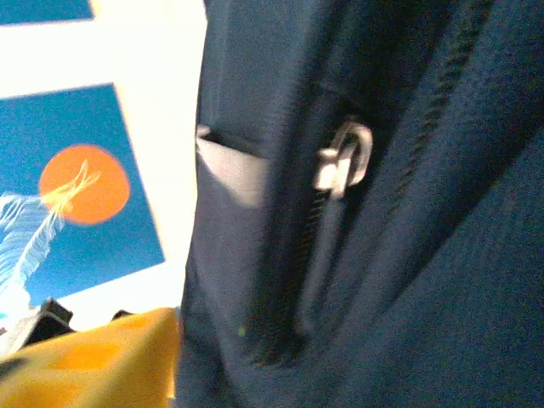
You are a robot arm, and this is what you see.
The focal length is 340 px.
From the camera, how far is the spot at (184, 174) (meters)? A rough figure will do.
0.76

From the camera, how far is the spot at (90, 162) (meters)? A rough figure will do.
0.66

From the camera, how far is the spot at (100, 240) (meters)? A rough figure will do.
0.71

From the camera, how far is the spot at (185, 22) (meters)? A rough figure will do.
0.57

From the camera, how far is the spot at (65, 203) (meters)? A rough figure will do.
0.66

